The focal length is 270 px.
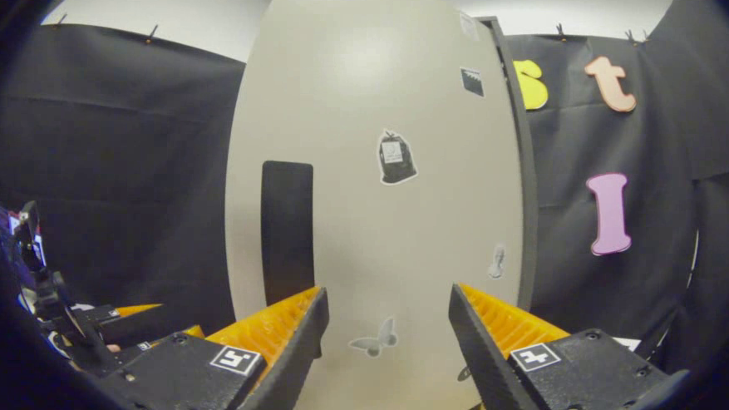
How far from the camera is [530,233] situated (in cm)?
33.0

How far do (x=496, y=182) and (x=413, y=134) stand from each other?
0.145 m

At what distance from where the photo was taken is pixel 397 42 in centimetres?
23.8

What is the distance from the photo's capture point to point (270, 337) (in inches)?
4.01

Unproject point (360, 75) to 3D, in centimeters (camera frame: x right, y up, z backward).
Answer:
(-0.5, 13.3, -21.6)

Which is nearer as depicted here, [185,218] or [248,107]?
[248,107]

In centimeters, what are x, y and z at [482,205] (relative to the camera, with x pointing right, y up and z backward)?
(13.8, -0.2, -29.2)

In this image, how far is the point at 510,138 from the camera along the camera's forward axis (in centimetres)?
33.2

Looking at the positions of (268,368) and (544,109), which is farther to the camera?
(544,109)

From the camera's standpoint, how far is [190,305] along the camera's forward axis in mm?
683

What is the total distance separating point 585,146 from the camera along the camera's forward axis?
0.642 m

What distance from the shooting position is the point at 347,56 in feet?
0.688

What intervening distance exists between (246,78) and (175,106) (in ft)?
3.293

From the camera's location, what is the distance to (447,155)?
0.870ft

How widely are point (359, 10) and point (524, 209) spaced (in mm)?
366

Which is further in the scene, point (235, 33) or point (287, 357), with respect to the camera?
point (235, 33)

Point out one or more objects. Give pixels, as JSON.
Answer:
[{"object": "open door", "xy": [380, 214]}]

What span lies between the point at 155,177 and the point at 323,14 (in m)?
1.011
